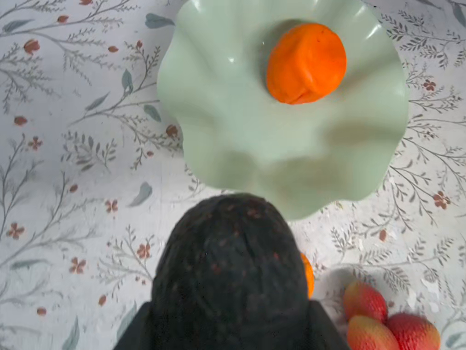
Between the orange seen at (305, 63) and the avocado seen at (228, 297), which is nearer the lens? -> avocado
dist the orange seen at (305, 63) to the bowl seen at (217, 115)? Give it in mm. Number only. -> 97
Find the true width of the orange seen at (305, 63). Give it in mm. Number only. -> 73
